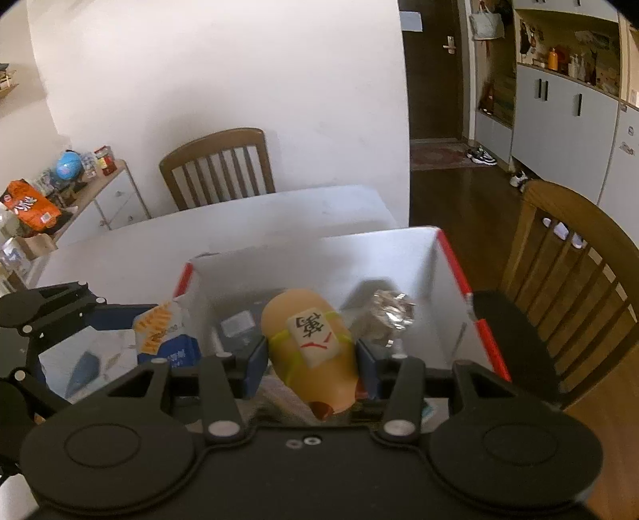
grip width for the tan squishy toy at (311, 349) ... 4.1cm
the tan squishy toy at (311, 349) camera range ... 13.1cm
